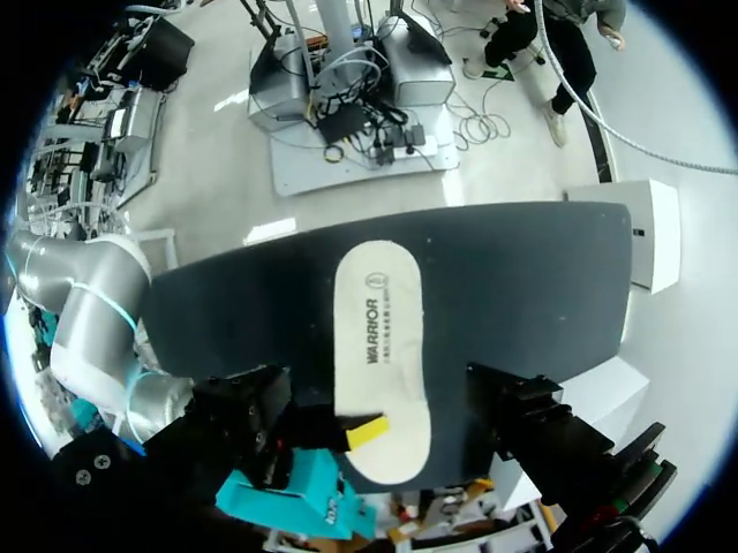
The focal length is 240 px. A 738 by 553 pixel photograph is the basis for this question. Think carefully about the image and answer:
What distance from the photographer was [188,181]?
0.991 meters

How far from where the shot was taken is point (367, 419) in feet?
0.590

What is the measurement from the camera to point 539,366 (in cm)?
38.2

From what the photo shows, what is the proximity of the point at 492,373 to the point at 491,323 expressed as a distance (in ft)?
1.019

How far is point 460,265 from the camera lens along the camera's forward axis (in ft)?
1.125

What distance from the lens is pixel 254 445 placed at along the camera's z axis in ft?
0.213

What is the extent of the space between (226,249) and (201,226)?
23.2cm

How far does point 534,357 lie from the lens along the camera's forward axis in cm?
37.7

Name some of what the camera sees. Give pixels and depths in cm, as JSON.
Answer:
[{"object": "counter", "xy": [519, 289], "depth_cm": 34.9}]

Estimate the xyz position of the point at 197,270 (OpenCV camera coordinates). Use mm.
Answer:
(-326, -25, 357)

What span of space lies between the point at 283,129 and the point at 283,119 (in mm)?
109

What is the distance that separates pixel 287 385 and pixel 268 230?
1.096 meters

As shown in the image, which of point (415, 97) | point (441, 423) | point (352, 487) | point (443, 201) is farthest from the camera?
point (443, 201)

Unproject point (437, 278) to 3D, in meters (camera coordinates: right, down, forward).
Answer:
(0.089, -0.008, 0.348)

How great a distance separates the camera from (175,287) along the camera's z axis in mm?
367

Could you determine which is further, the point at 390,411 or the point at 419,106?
the point at 419,106

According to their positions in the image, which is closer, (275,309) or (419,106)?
(275,309)

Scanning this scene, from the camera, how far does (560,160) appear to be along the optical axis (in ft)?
3.052
